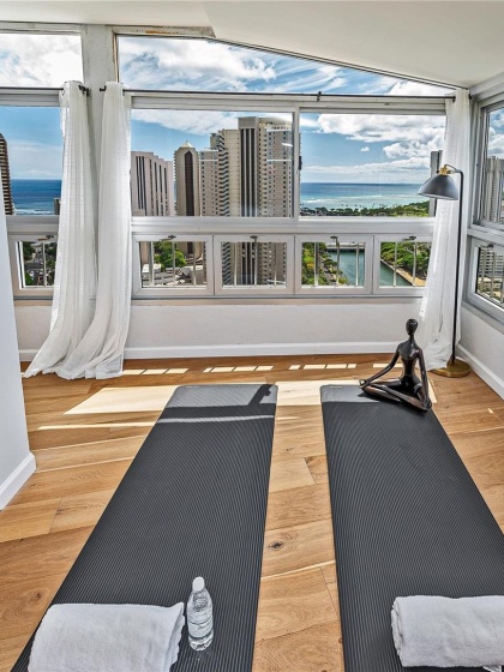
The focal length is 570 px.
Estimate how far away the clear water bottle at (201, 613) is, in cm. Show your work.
Edge pixels: (198, 576), (201, 651)
Actual size ~ 20.7 cm
Size in the image = sqrt((201 - 198)**2 + (651 - 576)**2) = 75 px
Depth = focal length * actual size / size in the image = 570 * 20.7 / 75 = 157.3 cm
